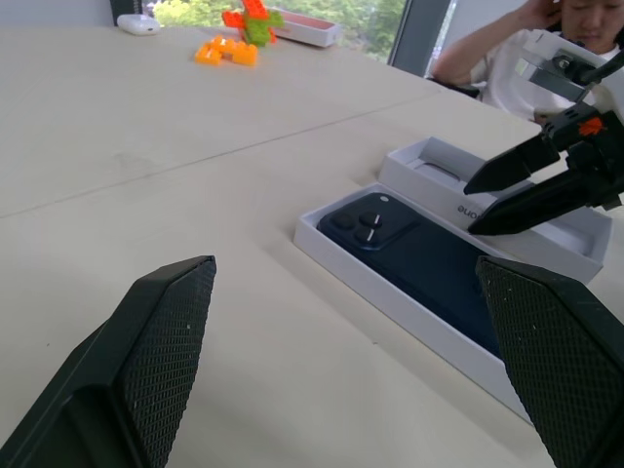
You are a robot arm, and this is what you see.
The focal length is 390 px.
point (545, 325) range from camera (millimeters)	73
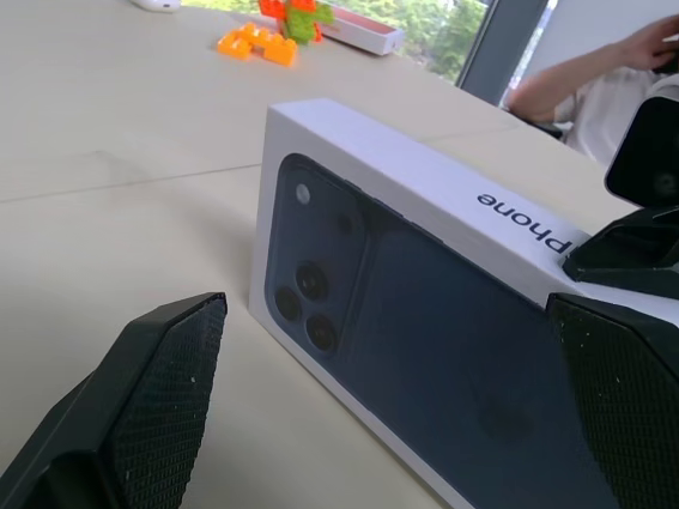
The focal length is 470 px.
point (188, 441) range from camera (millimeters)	79
